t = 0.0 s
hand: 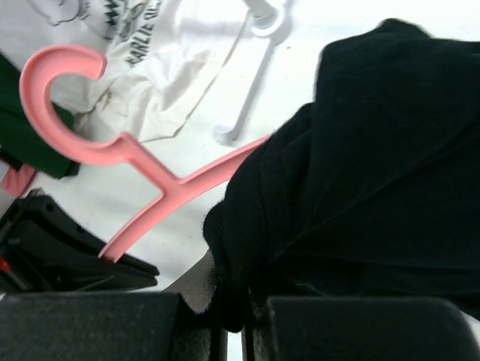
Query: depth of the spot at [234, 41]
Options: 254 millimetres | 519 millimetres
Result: 519 millimetres
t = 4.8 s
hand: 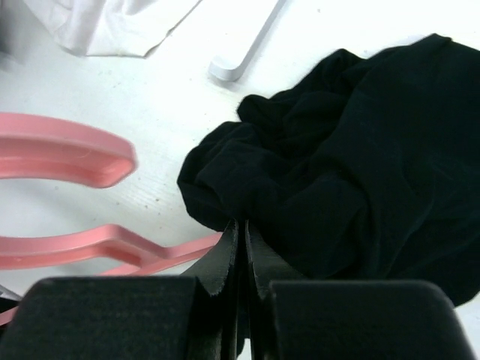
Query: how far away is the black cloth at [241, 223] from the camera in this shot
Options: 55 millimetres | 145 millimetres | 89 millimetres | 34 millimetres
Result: 145 millimetres
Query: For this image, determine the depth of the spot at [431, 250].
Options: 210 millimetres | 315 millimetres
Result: 210 millimetres
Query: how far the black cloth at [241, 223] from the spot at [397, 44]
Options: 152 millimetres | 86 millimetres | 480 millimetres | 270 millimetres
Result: 270 millimetres
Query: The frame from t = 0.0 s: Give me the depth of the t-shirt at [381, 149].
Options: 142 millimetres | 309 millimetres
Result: 142 millimetres
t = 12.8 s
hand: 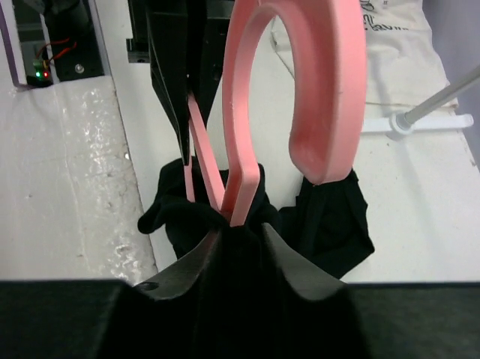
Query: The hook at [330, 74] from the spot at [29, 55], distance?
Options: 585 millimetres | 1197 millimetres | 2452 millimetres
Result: 585 millimetres
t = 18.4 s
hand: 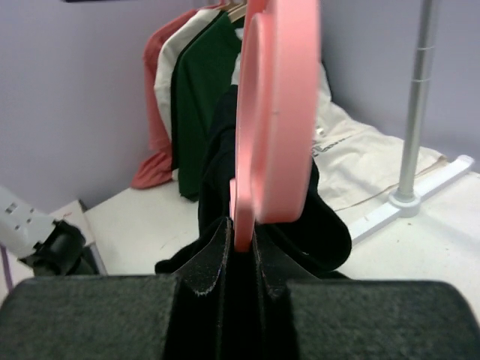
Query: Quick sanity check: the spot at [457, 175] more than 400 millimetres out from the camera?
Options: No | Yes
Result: Yes
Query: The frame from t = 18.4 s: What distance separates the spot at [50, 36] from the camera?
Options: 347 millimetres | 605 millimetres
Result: 605 millimetres
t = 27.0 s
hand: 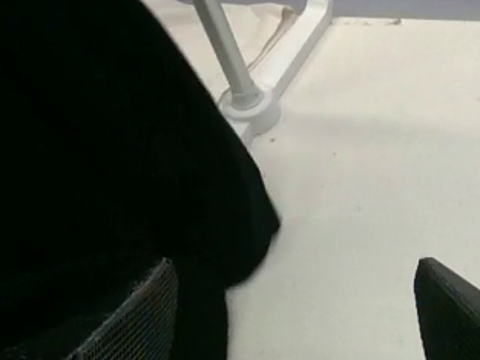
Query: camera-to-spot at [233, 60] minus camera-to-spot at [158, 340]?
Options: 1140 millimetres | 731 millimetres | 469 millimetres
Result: 469 millimetres
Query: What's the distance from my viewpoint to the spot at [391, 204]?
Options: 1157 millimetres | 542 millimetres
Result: 542 millimetres
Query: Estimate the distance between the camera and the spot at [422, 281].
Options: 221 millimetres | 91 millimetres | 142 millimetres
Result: 142 millimetres
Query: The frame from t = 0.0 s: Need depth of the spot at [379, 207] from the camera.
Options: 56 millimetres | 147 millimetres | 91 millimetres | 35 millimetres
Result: 147 millimetres
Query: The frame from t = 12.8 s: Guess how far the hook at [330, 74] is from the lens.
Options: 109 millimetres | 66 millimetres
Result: 66 millimetres
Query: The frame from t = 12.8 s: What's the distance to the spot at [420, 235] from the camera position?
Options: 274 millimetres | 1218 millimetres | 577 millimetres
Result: 577 millimetres
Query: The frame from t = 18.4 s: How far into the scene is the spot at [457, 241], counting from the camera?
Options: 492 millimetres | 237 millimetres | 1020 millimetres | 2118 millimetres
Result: 492 millimetres
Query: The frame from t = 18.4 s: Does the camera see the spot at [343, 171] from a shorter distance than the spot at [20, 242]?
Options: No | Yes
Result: No
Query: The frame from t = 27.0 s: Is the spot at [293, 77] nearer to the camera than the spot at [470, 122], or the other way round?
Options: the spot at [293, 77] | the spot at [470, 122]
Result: the spot at [470, 122]
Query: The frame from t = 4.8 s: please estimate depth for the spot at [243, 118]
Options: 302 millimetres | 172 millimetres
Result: 302 millimetres
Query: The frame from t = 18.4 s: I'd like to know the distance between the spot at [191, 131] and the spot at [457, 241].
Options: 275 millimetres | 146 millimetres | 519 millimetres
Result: 519 millimetres
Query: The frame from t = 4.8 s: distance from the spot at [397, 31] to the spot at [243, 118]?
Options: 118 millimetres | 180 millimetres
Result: 180 millimetres
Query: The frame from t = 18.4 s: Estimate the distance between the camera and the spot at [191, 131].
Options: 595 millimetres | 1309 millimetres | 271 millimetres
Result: 595 millimetres
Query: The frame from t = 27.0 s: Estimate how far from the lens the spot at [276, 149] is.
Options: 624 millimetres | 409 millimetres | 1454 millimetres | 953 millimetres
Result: 624 millimetres
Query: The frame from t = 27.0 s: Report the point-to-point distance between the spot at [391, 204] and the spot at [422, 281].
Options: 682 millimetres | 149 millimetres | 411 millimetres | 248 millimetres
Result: 411 millimetres
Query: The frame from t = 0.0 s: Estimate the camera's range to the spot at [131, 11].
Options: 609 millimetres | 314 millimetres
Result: 609 millimetres
